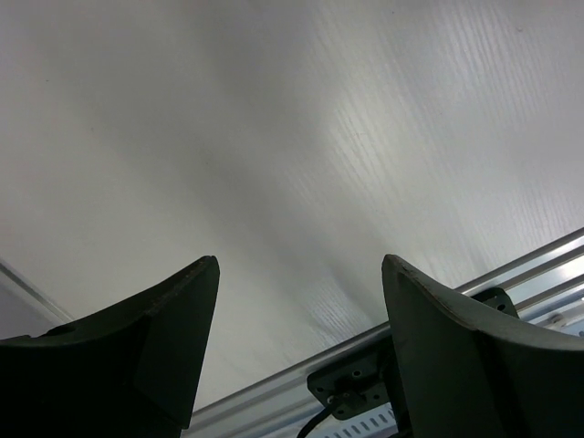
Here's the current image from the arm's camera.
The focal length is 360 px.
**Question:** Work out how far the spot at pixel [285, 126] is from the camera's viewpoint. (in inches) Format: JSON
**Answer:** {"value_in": 9.3}

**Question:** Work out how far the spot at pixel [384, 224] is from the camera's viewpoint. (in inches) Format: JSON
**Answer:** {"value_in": 10.7}

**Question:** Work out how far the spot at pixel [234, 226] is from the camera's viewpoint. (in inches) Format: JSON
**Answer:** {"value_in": 10.6}

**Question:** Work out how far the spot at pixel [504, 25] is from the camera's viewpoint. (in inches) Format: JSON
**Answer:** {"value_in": 8.4}

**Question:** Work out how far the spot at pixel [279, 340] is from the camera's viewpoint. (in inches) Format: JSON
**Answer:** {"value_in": 12.8}

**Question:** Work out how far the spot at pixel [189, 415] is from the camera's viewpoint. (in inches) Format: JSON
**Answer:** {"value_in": 4.5}

